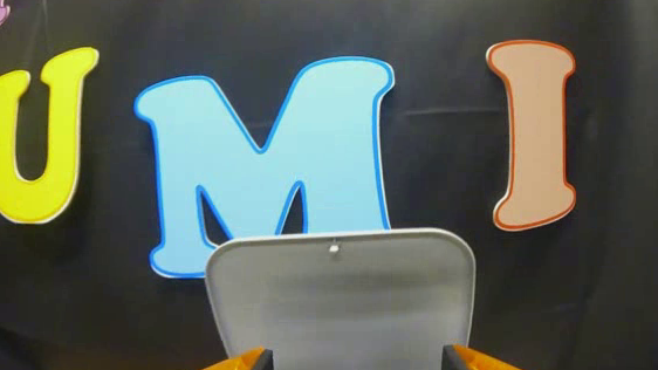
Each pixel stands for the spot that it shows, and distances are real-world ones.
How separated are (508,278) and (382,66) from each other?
1.255ft

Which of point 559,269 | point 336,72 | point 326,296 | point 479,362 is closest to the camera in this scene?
point 479,362

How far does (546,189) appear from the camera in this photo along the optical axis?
0.461 meters

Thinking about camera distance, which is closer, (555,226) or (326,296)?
(326,296)

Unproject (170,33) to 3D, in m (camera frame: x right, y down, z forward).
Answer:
(-0.227, -0.242, 0.450)

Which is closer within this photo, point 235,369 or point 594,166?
point 235,369

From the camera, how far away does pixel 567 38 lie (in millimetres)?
429

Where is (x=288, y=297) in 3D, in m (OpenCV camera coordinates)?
(-0.028, 0.085, 0.235)

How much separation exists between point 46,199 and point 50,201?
1.2cm

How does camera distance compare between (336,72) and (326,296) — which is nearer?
(326,296)

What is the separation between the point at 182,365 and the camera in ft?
1.652

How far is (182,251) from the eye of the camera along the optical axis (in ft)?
1.524

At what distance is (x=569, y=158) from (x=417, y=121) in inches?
9.63

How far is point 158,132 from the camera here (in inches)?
17.71

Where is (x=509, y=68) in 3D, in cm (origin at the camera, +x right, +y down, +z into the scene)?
(23.9, -17.9, 43.1)

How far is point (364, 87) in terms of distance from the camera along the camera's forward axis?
0.431 metres

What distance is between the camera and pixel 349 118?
433 mm

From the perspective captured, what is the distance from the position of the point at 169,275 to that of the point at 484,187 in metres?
0.451

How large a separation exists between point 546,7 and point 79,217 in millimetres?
788

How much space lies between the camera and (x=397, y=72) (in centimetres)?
43.8

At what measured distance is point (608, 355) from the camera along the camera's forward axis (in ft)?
1.546

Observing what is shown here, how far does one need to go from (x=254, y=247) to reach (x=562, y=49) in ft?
1.673

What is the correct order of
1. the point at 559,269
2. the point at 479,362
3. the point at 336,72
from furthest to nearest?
the point at 559,269, the point at 336,72, the point at 479,362
